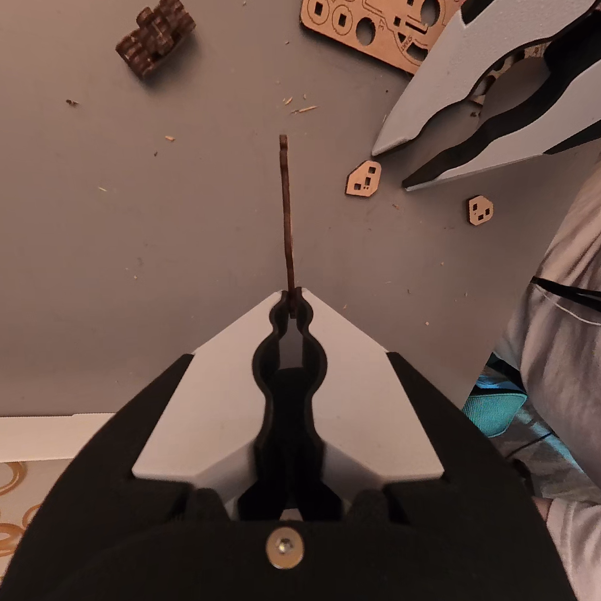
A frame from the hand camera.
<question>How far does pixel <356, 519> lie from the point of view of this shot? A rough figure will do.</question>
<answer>about 5 centimetres</answer>
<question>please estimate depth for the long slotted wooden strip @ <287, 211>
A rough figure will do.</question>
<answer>about 13 centimetres</answer>
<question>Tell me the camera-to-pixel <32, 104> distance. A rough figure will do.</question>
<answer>about 14 centimetres</answer>
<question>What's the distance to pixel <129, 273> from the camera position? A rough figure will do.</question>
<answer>about 17 centimetres</answer>
